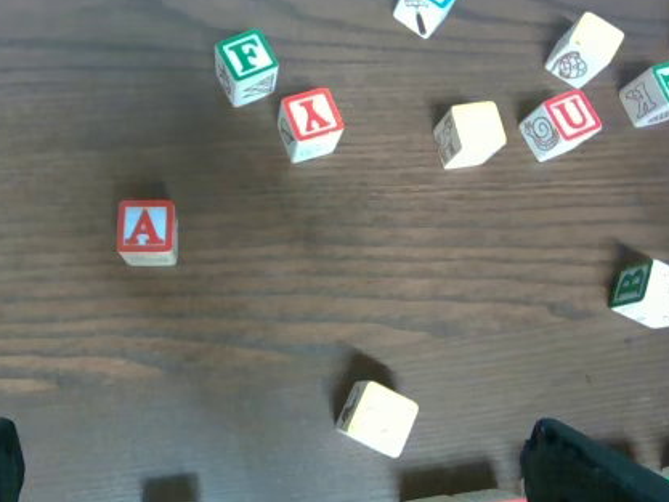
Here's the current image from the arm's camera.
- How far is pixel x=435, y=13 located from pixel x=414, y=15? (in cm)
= 1.6
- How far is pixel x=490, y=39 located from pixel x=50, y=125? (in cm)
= 31.0
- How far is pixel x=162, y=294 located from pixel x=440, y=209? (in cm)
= 18.4
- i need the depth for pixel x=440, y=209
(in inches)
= 13.8
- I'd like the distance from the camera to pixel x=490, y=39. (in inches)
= 15.5
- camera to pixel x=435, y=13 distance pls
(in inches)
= 14.2
